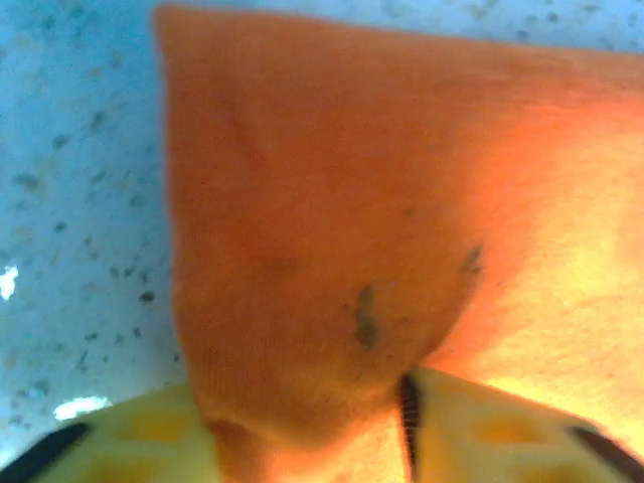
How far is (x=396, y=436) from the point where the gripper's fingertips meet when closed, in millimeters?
33

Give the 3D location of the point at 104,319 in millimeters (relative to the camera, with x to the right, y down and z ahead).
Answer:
(-39, 14, 70)

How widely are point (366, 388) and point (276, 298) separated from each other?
3.5 centimetres

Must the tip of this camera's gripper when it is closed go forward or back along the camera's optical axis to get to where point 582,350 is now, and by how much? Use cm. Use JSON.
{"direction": "forward", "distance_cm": 2.1}

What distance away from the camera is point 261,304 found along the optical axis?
0.248 ft

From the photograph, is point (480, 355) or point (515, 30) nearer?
point (515, 30)

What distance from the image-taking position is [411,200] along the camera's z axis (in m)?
0.076

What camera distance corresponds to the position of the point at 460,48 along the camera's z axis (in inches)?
2.65

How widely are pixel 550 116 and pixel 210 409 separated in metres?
0.085

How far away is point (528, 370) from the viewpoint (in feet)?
0.361

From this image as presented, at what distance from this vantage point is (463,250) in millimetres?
85

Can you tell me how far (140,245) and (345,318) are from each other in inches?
1.67

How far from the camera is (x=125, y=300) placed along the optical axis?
0.070 m

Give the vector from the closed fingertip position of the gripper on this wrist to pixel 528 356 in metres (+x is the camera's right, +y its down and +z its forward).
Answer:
(0.056, -0.002, 0.015)

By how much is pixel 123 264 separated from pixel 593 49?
100 millimetres

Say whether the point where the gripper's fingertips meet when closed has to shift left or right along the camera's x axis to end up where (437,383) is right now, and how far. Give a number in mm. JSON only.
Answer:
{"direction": "right", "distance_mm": 22}

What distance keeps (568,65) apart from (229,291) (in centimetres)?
7.8

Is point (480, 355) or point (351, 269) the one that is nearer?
point (351, 269)

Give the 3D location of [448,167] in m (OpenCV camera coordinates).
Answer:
(0.024, -0.014, 0.075)

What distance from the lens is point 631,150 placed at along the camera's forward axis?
8.7 centimetres

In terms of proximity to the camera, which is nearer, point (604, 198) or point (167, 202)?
point (167, 202)

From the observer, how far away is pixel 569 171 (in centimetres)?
8.5

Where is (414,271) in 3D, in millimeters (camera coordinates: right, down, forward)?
(19, 6, 83)

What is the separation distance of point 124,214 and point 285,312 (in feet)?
0.112

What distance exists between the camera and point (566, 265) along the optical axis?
3.84 inches
